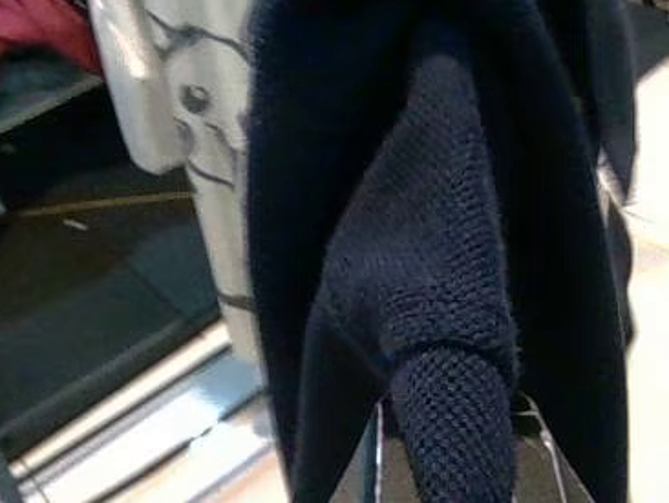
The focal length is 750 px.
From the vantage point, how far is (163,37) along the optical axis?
82.0cm

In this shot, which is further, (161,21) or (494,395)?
(161,21)

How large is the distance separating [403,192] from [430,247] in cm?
1.2

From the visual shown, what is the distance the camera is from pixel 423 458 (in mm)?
73

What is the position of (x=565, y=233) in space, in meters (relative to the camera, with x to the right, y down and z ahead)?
(0.035, -0.003, 0.111)

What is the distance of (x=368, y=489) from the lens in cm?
7.4

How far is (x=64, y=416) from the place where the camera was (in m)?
1.211

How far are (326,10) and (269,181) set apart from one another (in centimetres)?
2.9

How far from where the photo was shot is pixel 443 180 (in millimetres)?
94

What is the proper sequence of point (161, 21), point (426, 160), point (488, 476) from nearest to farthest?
point (488, 476) < point (426, 160) < point (161, 21)

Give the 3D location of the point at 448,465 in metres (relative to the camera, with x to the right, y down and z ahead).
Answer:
(0.011, 0.021, 0.072)

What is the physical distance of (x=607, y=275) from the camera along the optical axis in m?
0.114

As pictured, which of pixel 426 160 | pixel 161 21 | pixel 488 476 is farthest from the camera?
pixel 161 21

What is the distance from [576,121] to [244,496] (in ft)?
3.340

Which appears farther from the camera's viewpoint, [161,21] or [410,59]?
[161,21]

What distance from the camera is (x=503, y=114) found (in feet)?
0.354

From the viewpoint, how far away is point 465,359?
78 millimetres

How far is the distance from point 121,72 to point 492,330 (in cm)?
82.4

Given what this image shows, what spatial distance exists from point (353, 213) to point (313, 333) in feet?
0.075

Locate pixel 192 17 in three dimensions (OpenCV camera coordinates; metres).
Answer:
(-0.146, -0.242, 0.806)

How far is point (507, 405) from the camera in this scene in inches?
3.03

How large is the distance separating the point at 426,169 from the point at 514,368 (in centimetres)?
3.0
